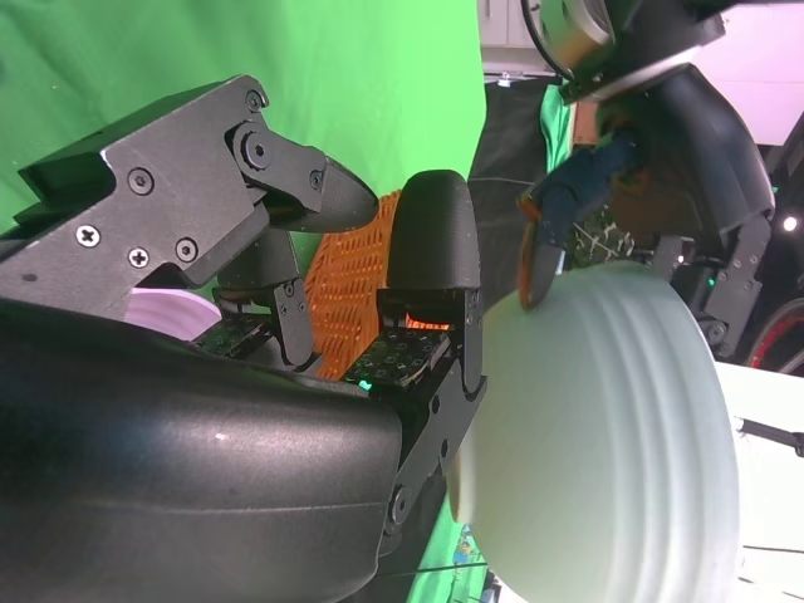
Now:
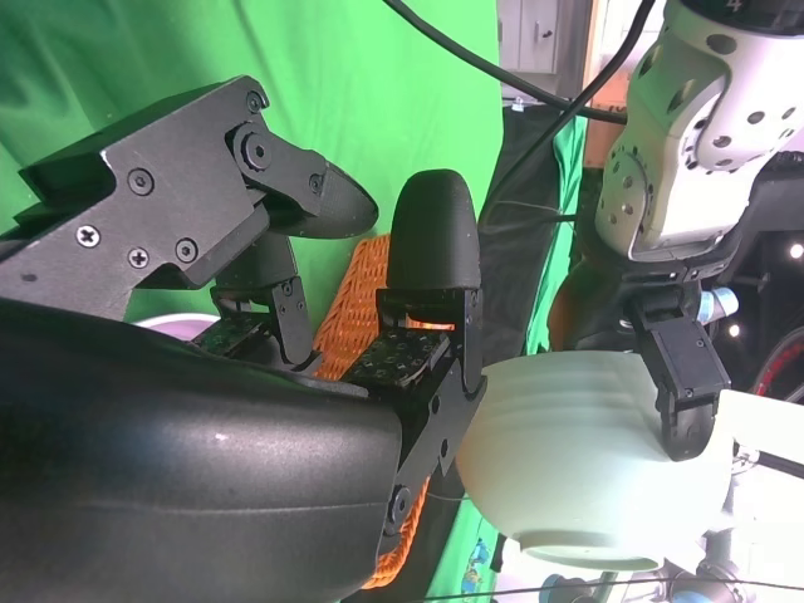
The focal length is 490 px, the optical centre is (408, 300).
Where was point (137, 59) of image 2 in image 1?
[79, 27]
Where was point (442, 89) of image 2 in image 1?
[417, 63]
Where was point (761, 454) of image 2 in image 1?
[747, 422]
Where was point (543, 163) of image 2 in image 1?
[530, 139]
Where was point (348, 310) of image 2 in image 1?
[321, 285]
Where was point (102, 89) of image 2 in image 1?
[41, 58]
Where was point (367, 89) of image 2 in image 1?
[335, 62]
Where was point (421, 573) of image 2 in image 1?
[413, 547]
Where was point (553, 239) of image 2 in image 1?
hidden
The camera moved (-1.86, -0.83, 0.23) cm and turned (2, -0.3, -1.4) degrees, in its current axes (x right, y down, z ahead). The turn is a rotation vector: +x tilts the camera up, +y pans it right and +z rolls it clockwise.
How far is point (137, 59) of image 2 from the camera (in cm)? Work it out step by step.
In image 1: (79, 27)
Lens distortion: small
Corrected for the turn = (79, 27) rotated by (-2, 0.3, 1.4) degrees = (95, 42)
Disparity in x = 95 - 137 = -42 px
Pixels from centre = 95 - 408 = -313 px
Depth = (focal length * move right - pixels from centre * move ahead) / disparity = (490 * (-1.86) - (-313) * 0.23) / (-42) = (-911.4 - (-71.99)) / (-42) = -839.41 / (-42) = 20.0 cm
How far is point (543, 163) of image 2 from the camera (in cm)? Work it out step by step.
In image 1: (530, 139)
Lens distortion: small
Corrected for the turn = (530, 139) rotated by (-2, 0.3, 1.4) degrees = (535, 161)
Disparity in x = 535 - 543 = -8 px, too small to triangulate
Depth ~ 117.8 cm
